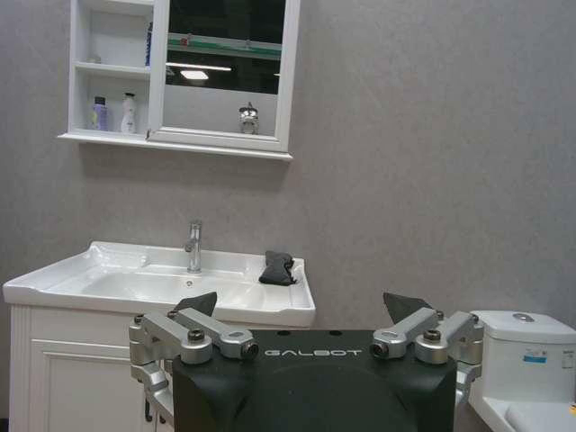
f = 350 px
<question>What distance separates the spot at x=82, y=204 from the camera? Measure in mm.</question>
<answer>Roughly 1300 mm.</answer>
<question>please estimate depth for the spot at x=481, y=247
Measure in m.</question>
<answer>Roughly 1.345 m.</answer>
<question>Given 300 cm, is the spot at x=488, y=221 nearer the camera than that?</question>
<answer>Yep.</answer>
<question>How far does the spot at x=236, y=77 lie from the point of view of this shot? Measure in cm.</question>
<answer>Roughly 117.9 cm.</answer>
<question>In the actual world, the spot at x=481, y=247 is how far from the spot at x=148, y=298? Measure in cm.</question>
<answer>Roughly 125.3 cm.</answer>
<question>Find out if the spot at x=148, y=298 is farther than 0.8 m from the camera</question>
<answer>Yep.</answer>
